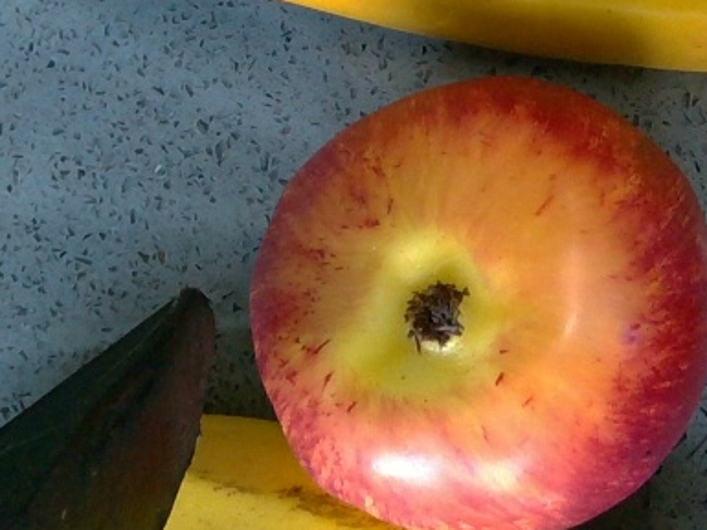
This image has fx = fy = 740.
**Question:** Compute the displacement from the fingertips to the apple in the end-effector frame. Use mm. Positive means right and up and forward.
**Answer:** [-3, 11, -8]

